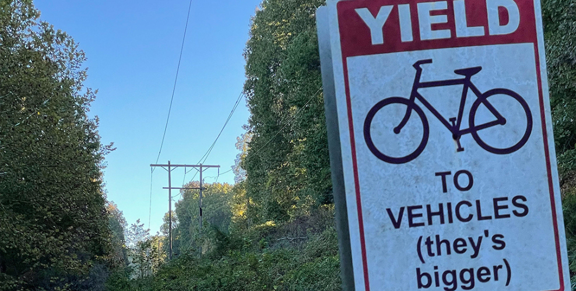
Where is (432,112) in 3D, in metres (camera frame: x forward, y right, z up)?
(1.42, 0.44, 0.10)

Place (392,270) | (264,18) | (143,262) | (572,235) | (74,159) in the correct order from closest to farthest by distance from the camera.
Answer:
(392,270) → (572,235) → (74,159) → (143,262) → (264,18)

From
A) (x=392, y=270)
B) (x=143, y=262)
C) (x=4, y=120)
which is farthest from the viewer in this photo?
(x=143, y=262)

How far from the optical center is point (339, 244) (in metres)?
1.48

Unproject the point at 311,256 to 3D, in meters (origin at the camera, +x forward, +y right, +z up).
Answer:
(12.47, 0.63, -2.97)

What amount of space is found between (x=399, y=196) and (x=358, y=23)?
55 cm

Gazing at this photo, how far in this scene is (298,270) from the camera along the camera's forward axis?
35.8 feet

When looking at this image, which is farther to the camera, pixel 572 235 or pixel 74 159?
pixel 74 159

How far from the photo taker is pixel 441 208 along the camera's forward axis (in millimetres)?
1395

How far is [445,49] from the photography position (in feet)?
4.69

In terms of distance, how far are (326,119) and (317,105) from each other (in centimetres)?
1399

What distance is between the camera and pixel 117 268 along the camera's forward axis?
18857mm

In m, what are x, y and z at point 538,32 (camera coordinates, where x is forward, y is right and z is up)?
(1.46, 0.79, 0.36)

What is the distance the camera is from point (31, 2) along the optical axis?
9.58m

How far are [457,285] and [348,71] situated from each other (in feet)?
2.38

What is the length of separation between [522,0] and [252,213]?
26.9m

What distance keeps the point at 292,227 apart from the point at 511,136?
17.5m

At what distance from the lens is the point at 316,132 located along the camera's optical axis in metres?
15.1

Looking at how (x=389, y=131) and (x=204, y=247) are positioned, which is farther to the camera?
(x=204, y=247)

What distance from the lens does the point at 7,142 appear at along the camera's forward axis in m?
8.70

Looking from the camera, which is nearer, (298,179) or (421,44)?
(421,44)

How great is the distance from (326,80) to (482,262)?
730 mm

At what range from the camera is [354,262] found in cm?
141
